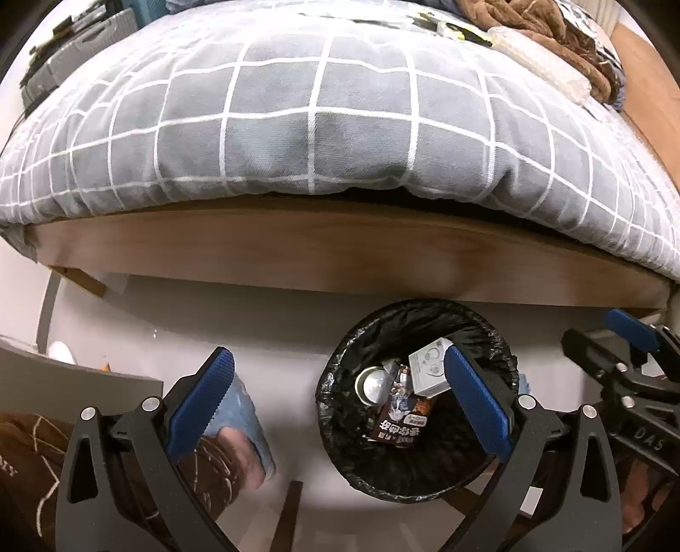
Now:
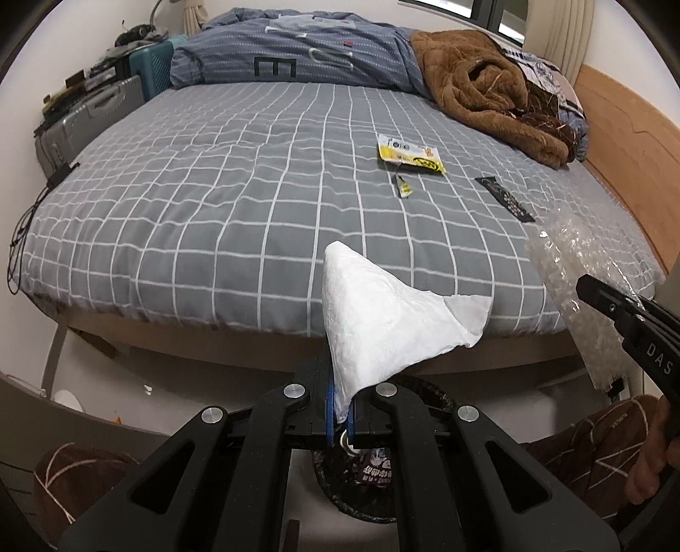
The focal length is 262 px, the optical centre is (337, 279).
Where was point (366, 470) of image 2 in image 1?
[383, 426]
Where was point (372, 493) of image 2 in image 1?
[391, 457]
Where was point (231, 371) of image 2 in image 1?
[228, 299]
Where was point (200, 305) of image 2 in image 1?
[141, 158]
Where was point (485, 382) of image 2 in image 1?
[520, 325]
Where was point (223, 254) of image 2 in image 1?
[179, 75]
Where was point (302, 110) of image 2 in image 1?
out of view
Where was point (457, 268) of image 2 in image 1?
[545, 116]
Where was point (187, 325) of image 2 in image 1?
[127, 202]
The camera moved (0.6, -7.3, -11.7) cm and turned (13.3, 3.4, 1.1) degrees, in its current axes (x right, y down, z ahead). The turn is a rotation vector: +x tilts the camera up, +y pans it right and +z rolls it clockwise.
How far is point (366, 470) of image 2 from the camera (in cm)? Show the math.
In image 1: (383, 426)
Lens distortion: too large to triangulate
Depth by eye: about 45.2 cm
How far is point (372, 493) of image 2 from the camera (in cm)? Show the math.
In image 1: (391, 457)
Lens distortion: too large to triangulate
Depth by eye: about 39.7 cm
